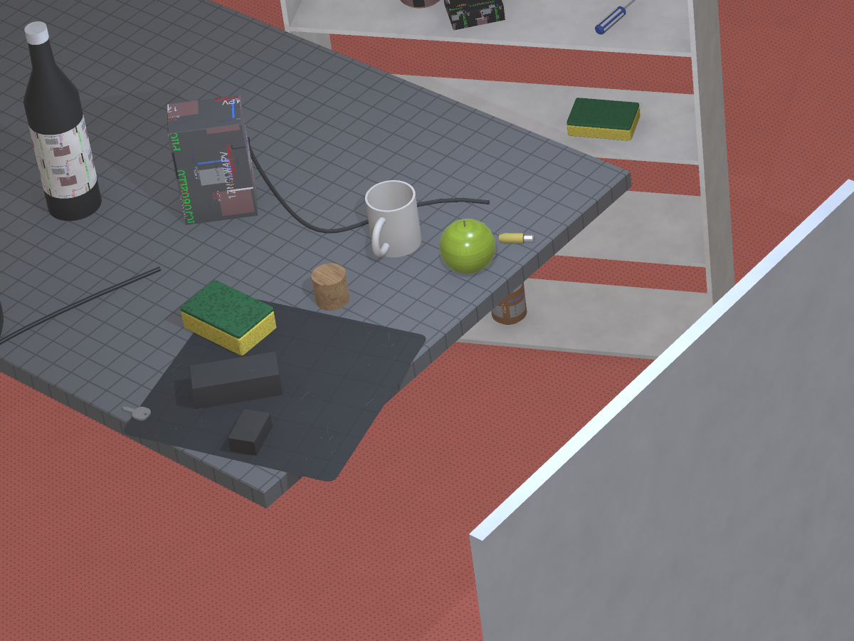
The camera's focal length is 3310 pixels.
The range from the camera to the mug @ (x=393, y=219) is 441 centimetres.
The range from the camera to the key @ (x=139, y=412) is 427 centimetres.
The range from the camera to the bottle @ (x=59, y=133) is 450 centimetres.
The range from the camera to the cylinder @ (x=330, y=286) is 436 centimetres.
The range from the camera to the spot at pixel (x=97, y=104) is 480 centimetres.
